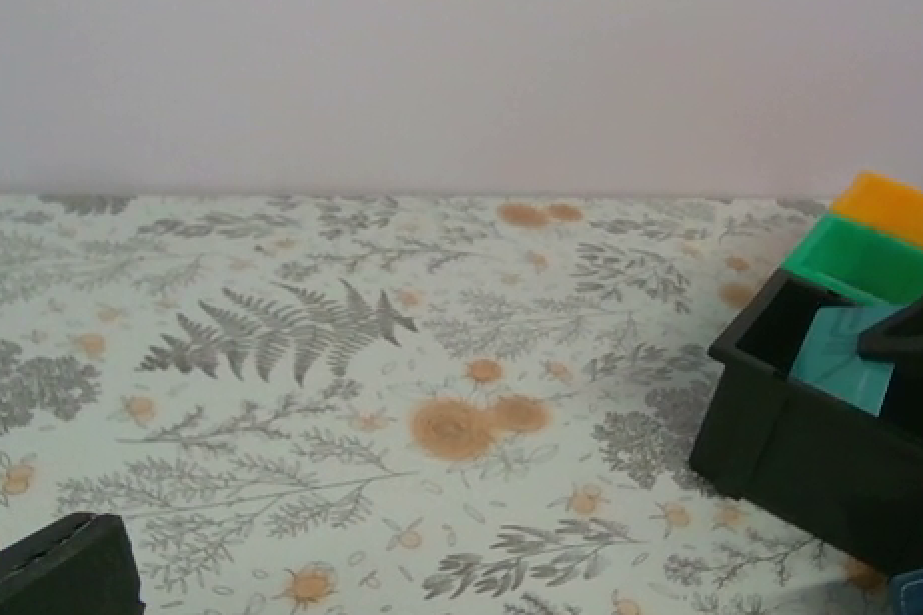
From the camera's view, the hand is located, with respect to the black bin located at 860,474, on the left.
Relative to the teal card located at 830,368, the gripper is on the left.
Toward the teal card located at 830,368, the black bin located at 860,474 must move in the image in this vertical direction: up.
